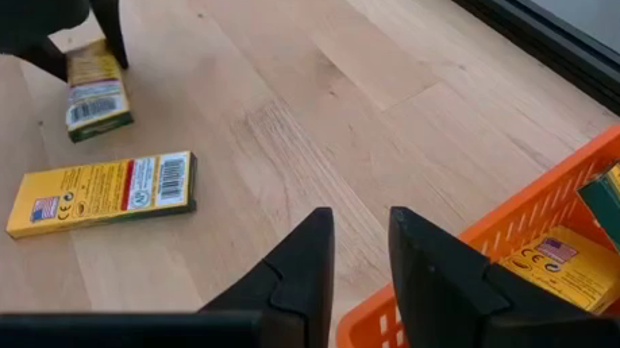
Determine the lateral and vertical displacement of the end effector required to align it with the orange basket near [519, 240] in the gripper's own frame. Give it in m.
right 0.074 meters and down 0.045 meters
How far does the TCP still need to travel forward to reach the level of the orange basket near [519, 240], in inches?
around 2.5 inches
